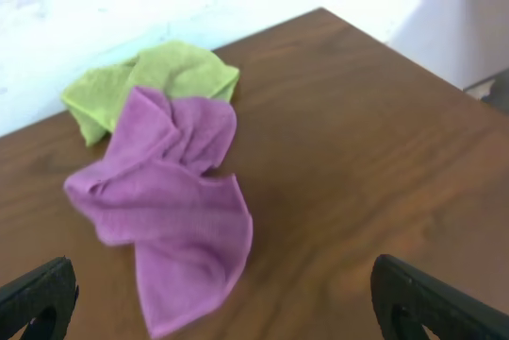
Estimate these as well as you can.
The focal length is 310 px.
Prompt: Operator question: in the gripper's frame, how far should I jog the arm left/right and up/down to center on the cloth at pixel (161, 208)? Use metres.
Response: Left 0.049 m; down 0.066 m

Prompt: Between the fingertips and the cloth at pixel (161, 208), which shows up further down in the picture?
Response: The fingertips

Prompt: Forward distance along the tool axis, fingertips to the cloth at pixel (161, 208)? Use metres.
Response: 0.147 m

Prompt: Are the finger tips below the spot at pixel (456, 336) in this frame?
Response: No

